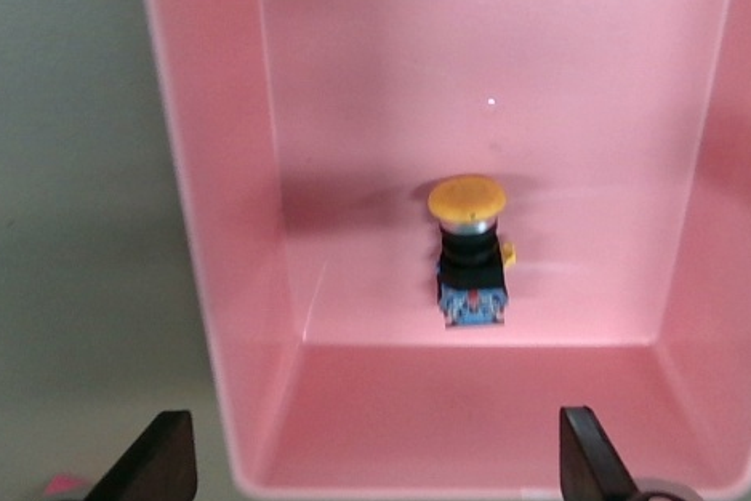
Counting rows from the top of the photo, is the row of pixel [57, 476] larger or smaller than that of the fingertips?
The row number is larger for pixel [57, 476].

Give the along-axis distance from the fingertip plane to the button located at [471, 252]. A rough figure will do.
Something like 0.15 metres.

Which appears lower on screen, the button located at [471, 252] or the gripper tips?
In the image, the gripper tips appear lower than the button located at [471, 252].

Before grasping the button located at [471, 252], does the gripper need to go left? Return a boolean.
False

